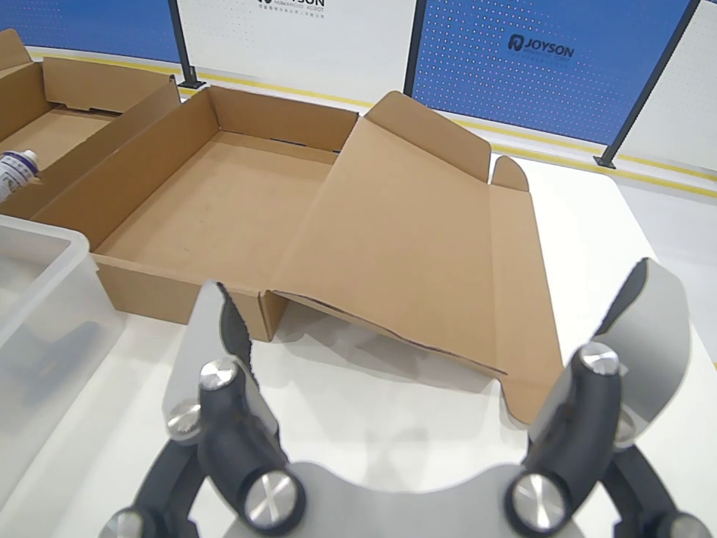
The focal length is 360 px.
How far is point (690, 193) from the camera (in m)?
2.377
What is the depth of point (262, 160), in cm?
47.6
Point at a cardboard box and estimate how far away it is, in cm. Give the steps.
Location: (393, 236)
Opposite edges: (107, 158), (546, 281)
Span in the image = √((546 - 107)² + (281 - 158)²) = 456 px
Physical span ≈ 48.2 cm
Distance from the camera = focal length · physical span / span in the image = 360 · 48.2 / 456 = 38.1 cm
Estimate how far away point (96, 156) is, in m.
0.370
